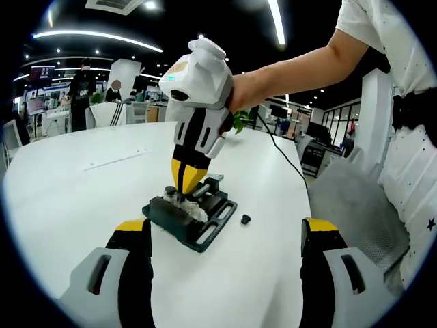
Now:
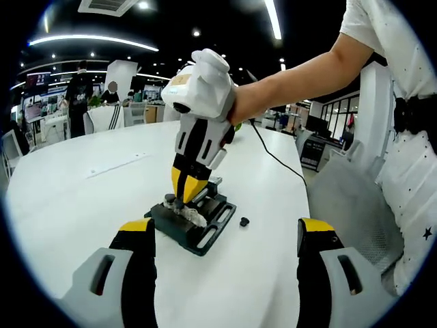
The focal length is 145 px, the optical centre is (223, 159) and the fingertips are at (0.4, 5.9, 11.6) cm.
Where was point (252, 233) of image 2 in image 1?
[253, 231]
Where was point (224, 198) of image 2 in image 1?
[225, 195]
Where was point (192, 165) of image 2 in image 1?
[190, 153]
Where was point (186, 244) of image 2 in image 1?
[185, 239]
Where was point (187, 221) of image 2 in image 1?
[187, 214]
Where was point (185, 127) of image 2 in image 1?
[184, 117]
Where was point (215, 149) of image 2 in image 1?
[214, 137]
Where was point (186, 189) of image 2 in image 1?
[184, 179]
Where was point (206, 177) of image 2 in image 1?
[205, 166]
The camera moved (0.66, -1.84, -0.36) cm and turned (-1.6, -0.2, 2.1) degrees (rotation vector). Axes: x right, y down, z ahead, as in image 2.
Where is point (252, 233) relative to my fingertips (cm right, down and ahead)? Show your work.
Match in image 1: (253, 231)
Lens distortion: too large to triangulate
Depth ≈ 25.6 cm
Right of the camera ≈ 5.8 cm
Down from the camera ≈ 14.8 cm
Offset = (right, down, depth) - fingertips = (5.8, 14.8, 25.6) - (0.4, 5.9, 11.6) = (5.4, 8.9, 14.0) cm
Would closing now pinch that exact spot? no
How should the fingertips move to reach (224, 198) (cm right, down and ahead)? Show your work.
Match in image 1: (225, 195)
Lens distortion: small
With the camera's turn undone = (225, 195) rotated by (1.6, 0.2, -2.1) degrees = (227, 191)
Shift in y = 191 - 198 = -7 px, too small to triangulate
Depth ≈ 31.4 cm
Right of the camera ≈ 0.2 cm
Down from the camera ≈ 8.8 cm
Offset = (right, down, depth) - fingertips = (0.2, 8.8, 31.4) - (0.4, 5.9, 11.6) = (-0.2, 2.9, 19.8) cm
Would closing now pinch that exact spot? no
